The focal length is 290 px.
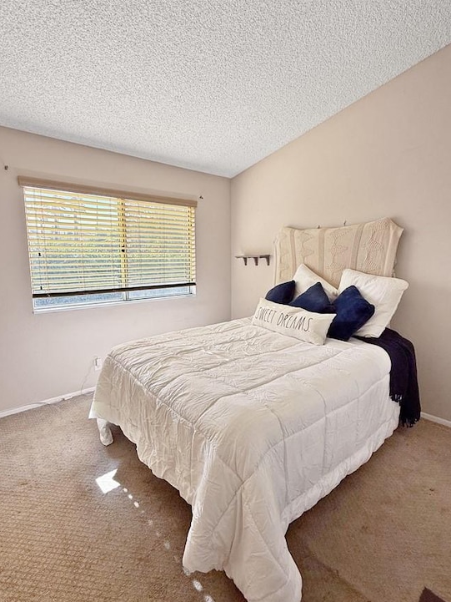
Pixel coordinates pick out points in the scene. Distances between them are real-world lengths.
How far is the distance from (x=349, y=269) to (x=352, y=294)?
382 mm

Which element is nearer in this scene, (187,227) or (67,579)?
(67,579)

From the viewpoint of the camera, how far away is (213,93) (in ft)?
7.34

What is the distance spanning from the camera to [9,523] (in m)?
1.39

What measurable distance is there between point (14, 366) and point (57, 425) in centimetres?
65

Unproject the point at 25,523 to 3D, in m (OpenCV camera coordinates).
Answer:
(-1.00, 1.11, 1.39)

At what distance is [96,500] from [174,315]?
6.98ft

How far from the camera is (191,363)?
5.60ft

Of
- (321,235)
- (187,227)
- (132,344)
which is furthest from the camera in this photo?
(187,227)

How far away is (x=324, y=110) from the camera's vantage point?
105 inches

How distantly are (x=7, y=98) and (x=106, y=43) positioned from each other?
0.90 meters

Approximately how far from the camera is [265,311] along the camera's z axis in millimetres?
2579

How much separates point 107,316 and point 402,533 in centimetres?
274

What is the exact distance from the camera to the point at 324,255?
112 inches

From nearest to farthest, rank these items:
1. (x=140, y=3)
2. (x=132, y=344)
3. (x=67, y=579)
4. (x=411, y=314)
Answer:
(x=67, y=579) < (x=140, y=3) < (x=132, y=344) < (x=411, y=314)

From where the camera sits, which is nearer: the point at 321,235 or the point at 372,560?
the point at 372,560

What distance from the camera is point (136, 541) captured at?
1297 mm

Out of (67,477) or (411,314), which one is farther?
(411,314)

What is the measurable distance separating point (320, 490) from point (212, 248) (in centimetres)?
291

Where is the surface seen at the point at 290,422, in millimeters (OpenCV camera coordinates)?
(269, 504, 1201)

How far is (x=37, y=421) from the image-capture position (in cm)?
231

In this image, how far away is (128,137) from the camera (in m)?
2.66

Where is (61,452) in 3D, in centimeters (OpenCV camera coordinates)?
(-113, 104, 194)
